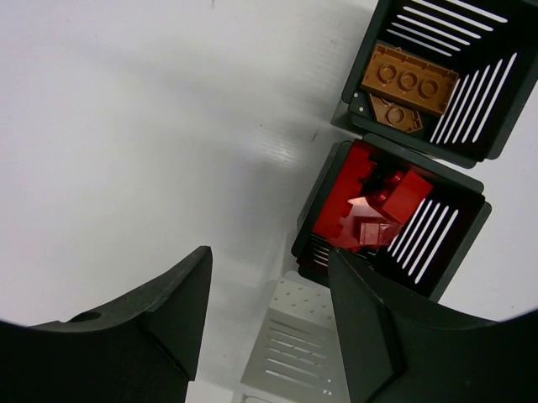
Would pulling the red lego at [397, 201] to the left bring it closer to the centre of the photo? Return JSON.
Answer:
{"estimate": "yes"}
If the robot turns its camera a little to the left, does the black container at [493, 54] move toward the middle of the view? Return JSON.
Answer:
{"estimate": "no"}
